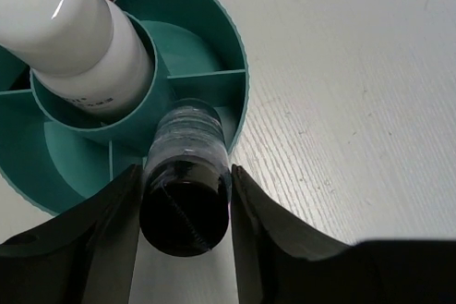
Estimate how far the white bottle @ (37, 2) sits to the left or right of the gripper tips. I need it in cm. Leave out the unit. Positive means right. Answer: -4.0
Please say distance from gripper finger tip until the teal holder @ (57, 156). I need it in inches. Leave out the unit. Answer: 5.4
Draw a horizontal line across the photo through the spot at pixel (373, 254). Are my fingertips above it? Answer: yes
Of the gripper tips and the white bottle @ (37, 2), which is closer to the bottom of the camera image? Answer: the gripper tips
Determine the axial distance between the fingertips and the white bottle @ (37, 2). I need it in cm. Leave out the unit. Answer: 1.1
